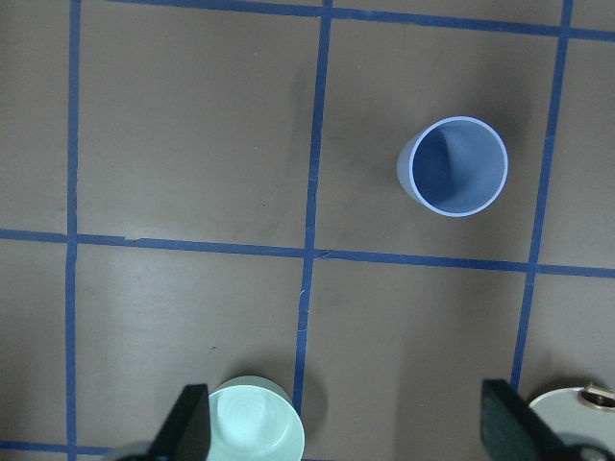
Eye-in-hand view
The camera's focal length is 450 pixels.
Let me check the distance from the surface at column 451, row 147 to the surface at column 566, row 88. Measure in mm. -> approx 134 mm
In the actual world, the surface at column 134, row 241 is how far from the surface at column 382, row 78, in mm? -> About 301 mm.
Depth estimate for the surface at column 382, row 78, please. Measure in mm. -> It's about 441 mm away.
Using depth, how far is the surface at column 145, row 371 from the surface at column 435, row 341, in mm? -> Close to 314 mm.
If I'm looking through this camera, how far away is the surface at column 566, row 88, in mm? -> Roughly 444 mm from the viewpoint.
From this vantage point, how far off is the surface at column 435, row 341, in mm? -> That's 481 mm.
